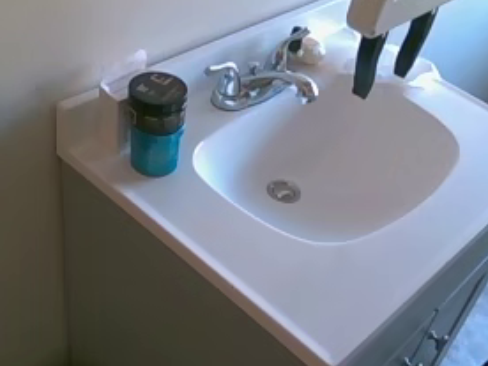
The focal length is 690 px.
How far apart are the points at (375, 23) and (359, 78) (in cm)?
10.3
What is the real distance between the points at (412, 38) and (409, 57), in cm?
2.5
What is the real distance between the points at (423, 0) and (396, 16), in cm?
5.1
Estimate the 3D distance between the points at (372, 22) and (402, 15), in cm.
5.8
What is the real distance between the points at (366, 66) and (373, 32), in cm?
7.1
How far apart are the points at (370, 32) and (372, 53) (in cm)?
5.7
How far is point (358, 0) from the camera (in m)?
0.711
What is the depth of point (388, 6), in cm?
71.3
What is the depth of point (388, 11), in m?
0.720
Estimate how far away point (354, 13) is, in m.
0.719
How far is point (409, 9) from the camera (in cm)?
75.3
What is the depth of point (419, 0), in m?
0.761
